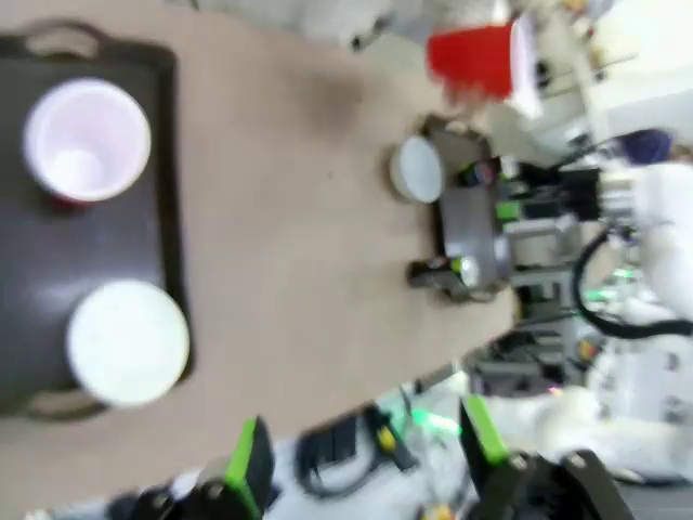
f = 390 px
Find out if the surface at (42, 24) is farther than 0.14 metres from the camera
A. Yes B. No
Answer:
A. Yes
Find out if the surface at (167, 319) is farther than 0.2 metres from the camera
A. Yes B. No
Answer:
A. Yes
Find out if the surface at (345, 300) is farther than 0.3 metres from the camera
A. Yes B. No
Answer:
A. Yes
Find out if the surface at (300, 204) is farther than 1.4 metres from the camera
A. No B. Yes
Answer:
A. No
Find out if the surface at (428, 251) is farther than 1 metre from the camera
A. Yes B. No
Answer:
B. No
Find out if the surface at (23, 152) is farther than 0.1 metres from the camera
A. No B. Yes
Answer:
B. Yes
